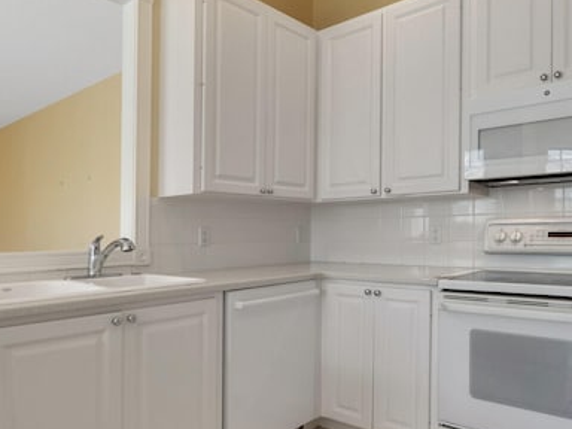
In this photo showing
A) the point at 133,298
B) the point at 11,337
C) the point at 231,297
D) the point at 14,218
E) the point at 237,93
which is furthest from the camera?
the point at 14,218

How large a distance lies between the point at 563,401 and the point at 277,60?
7.08 ft

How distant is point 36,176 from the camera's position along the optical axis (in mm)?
5932

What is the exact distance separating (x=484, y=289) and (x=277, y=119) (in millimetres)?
1434

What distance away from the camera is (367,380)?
232cm

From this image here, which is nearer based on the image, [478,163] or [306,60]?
[478,163]

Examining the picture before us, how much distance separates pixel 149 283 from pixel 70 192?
3.60m

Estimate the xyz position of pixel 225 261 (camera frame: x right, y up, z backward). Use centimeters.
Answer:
(-35, -28, -274)

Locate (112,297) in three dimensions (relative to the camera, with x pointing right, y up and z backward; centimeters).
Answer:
(-60, -29, -162)

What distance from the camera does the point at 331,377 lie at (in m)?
2.46

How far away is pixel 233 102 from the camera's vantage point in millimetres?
2395

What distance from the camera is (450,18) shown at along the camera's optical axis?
236 cm

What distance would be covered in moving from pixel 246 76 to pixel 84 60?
2.70m

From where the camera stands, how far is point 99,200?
15.9 feet

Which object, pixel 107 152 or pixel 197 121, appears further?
pixel 107 152

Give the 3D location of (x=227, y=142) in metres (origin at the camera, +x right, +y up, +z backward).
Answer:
(-0.29, 0.37, -2.36)

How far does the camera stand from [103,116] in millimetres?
4893

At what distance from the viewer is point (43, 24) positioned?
3699 millimetres

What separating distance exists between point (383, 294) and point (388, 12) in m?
1.60

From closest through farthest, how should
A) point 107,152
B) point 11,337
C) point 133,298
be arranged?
point 11,337 → point 133,298 → point 107,152

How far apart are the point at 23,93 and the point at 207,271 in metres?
4.17

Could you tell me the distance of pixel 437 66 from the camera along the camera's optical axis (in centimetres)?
242
